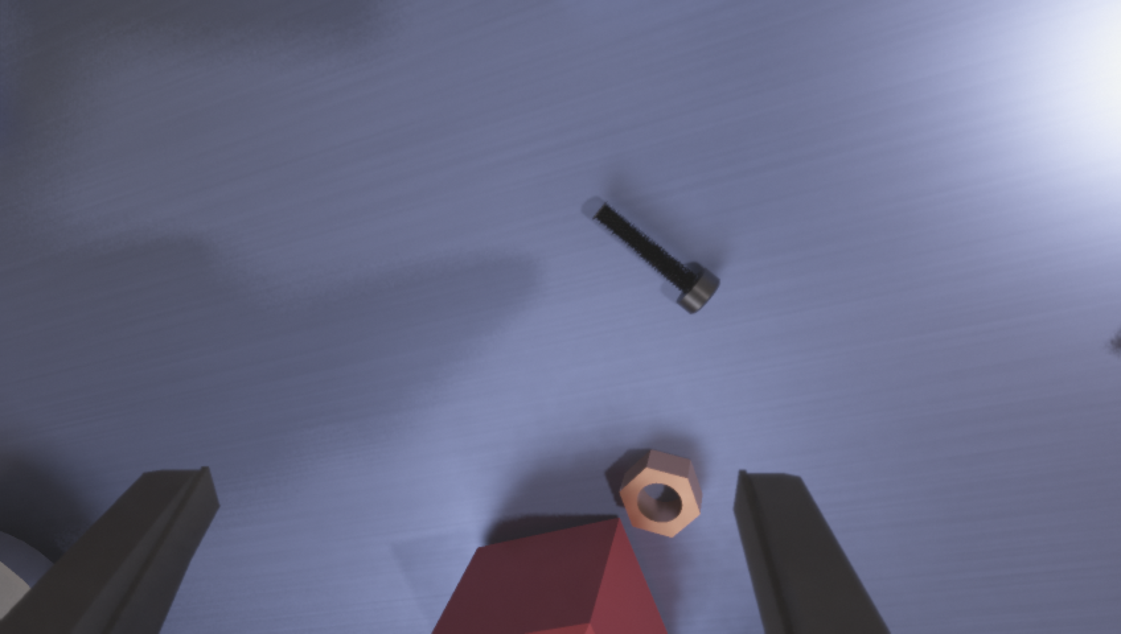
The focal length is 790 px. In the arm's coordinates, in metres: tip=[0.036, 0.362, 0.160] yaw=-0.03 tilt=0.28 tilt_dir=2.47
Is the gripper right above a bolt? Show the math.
Bolt: at (662, 262)
Spot straight below the gripper: (609, 267)
Error right in the picture ~ 0.012 m
Error up in the picture ~ 0.003 m
Picture right, in the arm's axes = (cos(yaw), sin(yaw)) = (cos(-0.03), sin(-0.03)) = (1.000, -0.030)
Picture up, in the arm's axes = (-sin(yaw), cos(yaw)) = (0.030, 1.000)
Move = error right * picture right + error up * picture up = 0.012 * (1.000, -0.030) + 0.003 * (0.030, 1.000) = (0.012, 0.003) m
Target = tip + move = (0.036, 0.362) + (0.012, 0.003) = (0.048, 0.365) m
Distance to move = sqrt(0.012**2 + 0.003**2) = 0.012 m
Lined up (within 0.02 m)? 0.012 < 0.02, so yes
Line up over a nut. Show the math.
Nut: at (658, 510)
Spot straight below the gripper: (609, 267)
Error right in the picture ~ 0.014 m
Error up in the picture ~ -0.057 m
Picture right, in the arm's axes = (cos(yaw), sin(yaw)) = (cos(-0.03), sin(-0.03)) = (1.000, -0.030)
Picture up, in the arm's axes = (-sin(yaw), cos(yaw)) = (0.030, 1.000)
Move = error right * picture right + error up * picture up = 0.014 * (1.000, -0.030) + (-0.057) * (0.030, 1.000) = (0.012, -0.057) m
Target = tip + move = (0.036, 0.362) + (0.012, -0.057) = (0.048, 0.305) m
Distance to move = sqrt(0.012**2 + (-0.057)**2) = 0.058 m
Lined up already (within 0.02 m)? 0.058 >= 0.02, so no
